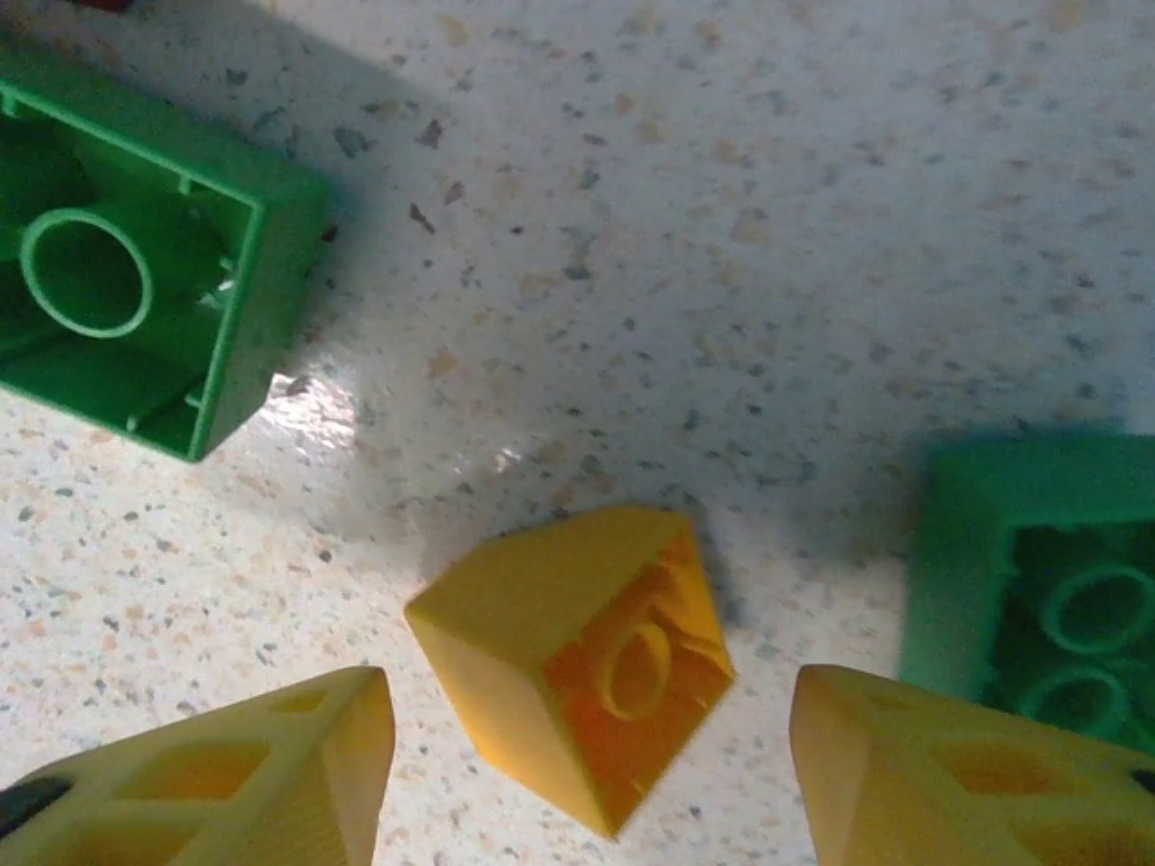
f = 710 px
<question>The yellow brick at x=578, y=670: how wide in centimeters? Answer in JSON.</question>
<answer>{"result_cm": 4.1}</answer>
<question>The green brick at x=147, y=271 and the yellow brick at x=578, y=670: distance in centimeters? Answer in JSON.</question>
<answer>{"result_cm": 6.6}</answer>
